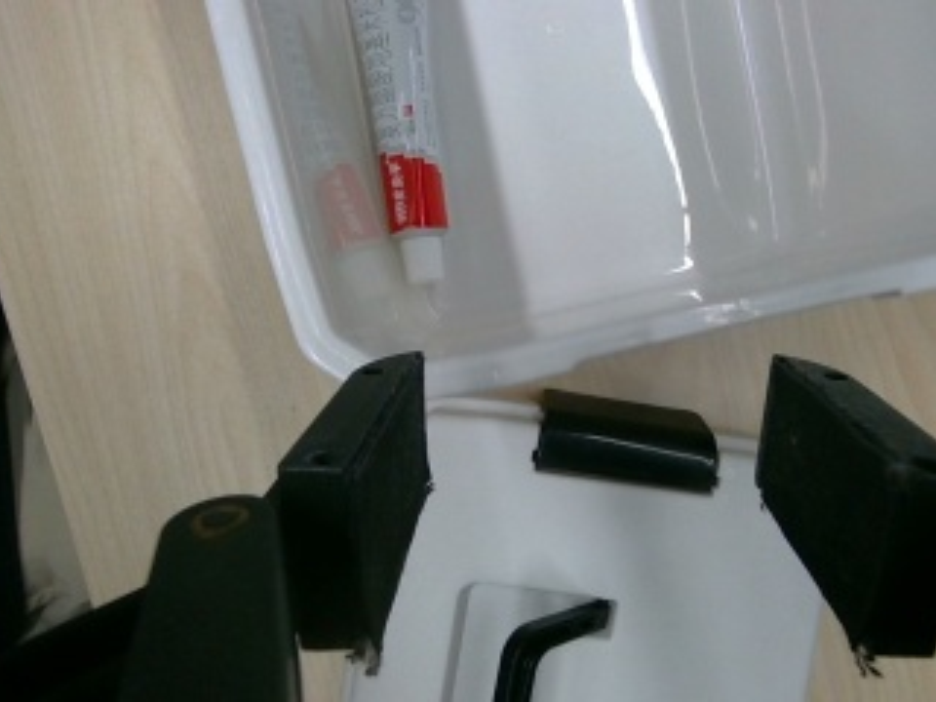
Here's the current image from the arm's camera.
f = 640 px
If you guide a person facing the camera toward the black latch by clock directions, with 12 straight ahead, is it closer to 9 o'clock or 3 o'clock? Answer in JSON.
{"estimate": "9 o'clock"}
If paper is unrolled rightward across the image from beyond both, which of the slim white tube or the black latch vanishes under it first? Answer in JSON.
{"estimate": "the slim white tube"}
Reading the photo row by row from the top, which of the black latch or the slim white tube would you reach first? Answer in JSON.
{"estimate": "the slim white tube"}
